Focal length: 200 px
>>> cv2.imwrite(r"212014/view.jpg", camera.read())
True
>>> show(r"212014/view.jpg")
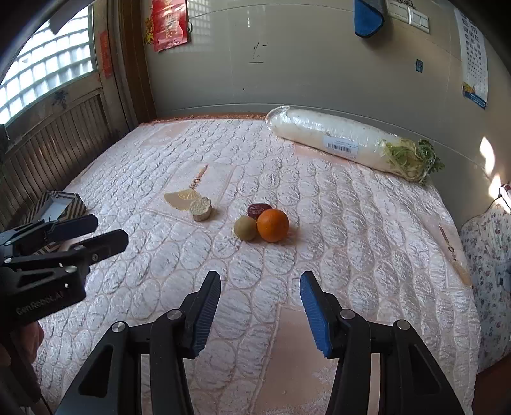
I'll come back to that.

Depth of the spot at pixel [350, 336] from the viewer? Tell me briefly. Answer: 60 millimetres or so.
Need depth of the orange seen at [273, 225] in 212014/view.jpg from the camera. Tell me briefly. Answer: Somewhere near 185 millimetres.
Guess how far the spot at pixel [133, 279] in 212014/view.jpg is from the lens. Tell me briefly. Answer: Approximately 173 millimetres.
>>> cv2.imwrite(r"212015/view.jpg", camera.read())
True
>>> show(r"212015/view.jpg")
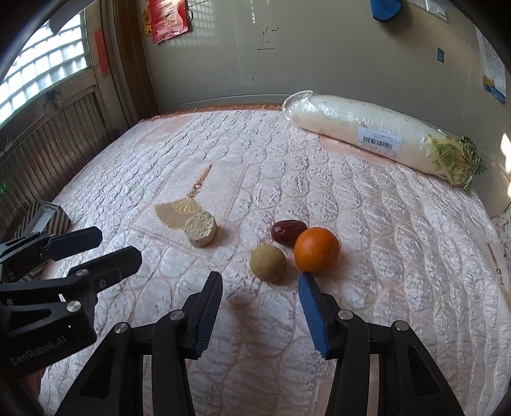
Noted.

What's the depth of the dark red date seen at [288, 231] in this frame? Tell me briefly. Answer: Depth: 140 millimetres.
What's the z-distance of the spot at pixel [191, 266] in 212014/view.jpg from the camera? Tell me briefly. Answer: It's about 185 millimetres away.
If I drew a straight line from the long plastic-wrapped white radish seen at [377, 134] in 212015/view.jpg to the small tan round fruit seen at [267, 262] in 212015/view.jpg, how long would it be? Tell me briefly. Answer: Roughly 216 millimetres.
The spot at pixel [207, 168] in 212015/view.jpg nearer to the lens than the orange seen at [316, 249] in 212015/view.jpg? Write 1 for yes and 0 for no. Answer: 0
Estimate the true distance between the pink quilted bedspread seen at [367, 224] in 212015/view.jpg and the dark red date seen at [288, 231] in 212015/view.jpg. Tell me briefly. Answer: Roughly 78 millimetres in a straight line.
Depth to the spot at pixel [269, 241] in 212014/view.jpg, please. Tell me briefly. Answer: Its depth is about 200 millimetres.
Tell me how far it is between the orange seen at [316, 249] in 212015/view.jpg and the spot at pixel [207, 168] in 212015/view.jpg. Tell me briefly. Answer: Roughly 179 millimetres in a straight line.
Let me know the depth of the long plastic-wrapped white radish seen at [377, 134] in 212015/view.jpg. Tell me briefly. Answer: Its depth is about 196 millimetres.
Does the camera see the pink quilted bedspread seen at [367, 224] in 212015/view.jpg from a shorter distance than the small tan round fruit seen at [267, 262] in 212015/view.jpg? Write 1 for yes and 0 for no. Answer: 0
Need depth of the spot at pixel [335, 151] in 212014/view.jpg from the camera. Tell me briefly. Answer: It's roughly 295 millimetres from the lens.
